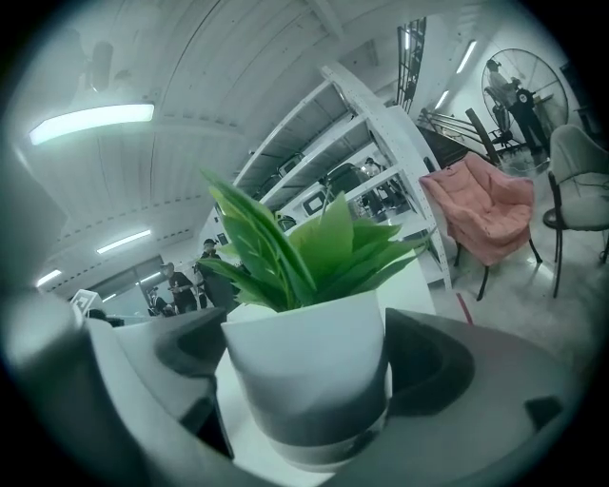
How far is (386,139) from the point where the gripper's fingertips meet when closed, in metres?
1.061

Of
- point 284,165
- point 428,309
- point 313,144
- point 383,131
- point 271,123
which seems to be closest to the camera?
point 428,309

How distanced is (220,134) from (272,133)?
3.525 ft

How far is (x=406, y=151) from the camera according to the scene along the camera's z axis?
96.0cm

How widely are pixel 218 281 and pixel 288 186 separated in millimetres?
1093

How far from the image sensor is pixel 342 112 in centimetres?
117.5

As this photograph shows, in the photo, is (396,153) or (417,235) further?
(417,235)

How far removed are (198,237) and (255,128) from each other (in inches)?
155.60

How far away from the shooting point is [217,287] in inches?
41.10

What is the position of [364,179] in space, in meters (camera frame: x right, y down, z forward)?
(0.486, -0.488, 1.028)

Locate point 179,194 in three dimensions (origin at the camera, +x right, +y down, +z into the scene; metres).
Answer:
(-2.504, -0.942, 2.286)

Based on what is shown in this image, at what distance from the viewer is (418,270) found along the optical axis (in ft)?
0.775

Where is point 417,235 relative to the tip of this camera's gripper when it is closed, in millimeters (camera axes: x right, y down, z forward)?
(1213, -112, 1174)

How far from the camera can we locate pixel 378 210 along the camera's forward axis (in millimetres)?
4038

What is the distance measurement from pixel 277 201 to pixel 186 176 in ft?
6.353

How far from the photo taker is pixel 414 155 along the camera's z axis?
0.938 m

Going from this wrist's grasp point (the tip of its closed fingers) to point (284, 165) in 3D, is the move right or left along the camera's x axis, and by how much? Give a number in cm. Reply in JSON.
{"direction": "left", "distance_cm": 16.6}

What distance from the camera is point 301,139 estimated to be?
1368 millimetres

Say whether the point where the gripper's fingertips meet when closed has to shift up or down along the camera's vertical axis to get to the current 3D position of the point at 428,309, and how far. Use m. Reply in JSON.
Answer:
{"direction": "down", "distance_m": 0.041}

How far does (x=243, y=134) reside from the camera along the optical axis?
180.9 centimetres

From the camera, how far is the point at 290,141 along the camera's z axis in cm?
131.2

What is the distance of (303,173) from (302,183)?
0.258 metres

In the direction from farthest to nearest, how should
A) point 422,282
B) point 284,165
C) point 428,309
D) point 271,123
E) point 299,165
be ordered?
point 271,123 > point 284,165 > point 299,165 > point 422,282 > point 428,309

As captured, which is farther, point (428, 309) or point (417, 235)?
point (417, 235)

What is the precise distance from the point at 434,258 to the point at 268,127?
2807 mm

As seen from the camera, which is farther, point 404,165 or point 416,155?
point 416,155

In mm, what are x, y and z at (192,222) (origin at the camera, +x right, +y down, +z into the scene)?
(-3232, -554, 3564)
